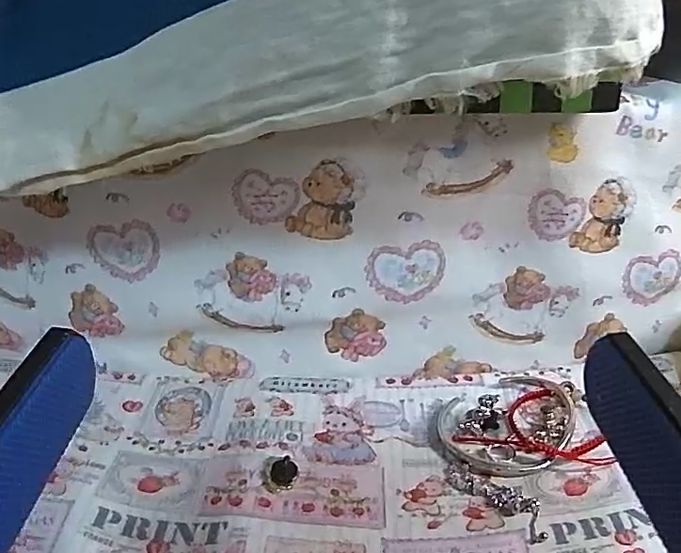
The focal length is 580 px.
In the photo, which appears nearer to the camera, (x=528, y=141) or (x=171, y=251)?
(x=528, y=141)

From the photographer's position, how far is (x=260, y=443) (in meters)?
0.247

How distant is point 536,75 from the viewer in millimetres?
148

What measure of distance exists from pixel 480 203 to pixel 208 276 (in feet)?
0.425

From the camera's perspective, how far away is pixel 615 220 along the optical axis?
25.7 centimetres

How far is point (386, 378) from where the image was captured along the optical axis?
292 mm

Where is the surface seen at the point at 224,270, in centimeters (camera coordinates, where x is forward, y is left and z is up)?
(26.6, 5.4, 0.2)

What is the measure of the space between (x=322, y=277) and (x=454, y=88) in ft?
0.432

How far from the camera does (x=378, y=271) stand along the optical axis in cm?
26.6

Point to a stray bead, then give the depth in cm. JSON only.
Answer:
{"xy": [279, 468], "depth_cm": 23.2}

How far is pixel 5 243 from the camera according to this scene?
26.1 centimetres

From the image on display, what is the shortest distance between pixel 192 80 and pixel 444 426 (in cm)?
18.5

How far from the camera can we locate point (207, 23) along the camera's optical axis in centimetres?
15.9

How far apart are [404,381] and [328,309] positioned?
0.180 feet

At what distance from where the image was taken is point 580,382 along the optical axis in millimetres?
279

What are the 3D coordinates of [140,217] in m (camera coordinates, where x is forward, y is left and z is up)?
(0.253, 0.091, 0.025)

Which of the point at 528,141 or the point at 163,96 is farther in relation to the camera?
the point at 528,141

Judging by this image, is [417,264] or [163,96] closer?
[163,96]
